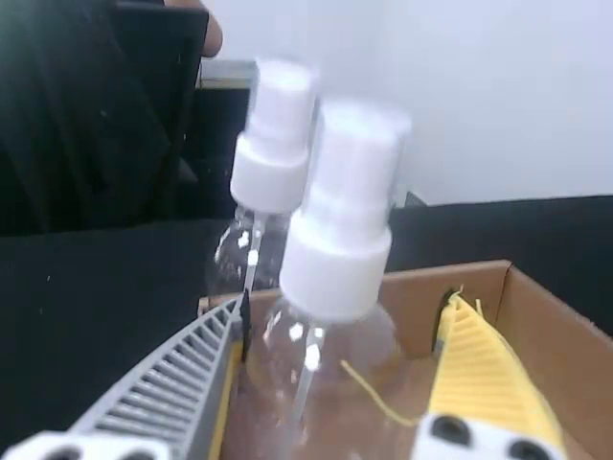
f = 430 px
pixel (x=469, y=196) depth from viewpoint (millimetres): 1086
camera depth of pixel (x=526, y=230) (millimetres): 386
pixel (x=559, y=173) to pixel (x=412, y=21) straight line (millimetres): 694
